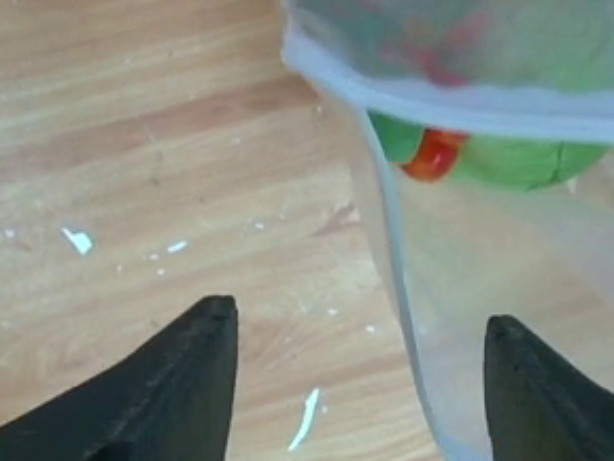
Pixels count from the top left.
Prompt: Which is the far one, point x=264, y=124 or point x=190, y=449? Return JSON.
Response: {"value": "point x=264, y=124"}

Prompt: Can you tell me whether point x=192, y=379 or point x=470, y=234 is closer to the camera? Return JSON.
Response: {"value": "point x=192, y=379"}

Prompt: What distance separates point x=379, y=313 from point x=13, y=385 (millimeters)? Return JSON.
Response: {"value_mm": 169}

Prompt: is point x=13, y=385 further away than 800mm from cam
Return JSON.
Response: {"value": false}

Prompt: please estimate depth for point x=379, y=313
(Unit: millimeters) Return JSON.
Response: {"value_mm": 401}

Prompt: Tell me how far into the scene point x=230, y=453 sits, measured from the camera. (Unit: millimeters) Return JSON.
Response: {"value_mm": 404}

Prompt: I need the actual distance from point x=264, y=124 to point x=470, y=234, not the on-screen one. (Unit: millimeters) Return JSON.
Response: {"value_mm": 113}

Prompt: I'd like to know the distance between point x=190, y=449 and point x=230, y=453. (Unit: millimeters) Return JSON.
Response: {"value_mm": 297}

